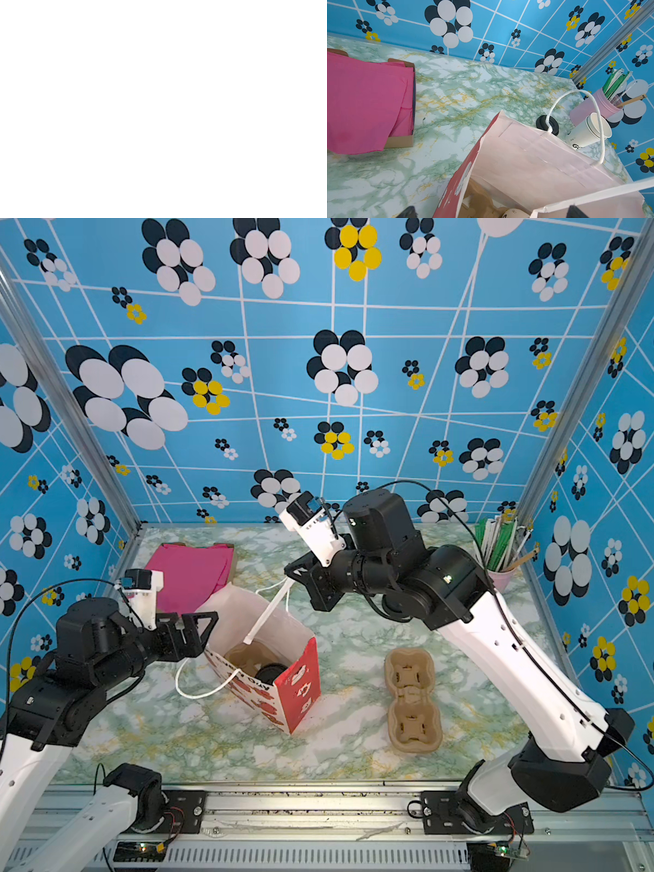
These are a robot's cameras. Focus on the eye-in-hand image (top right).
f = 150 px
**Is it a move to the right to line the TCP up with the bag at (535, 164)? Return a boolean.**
true

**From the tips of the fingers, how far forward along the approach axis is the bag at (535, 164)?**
around 0.117 m

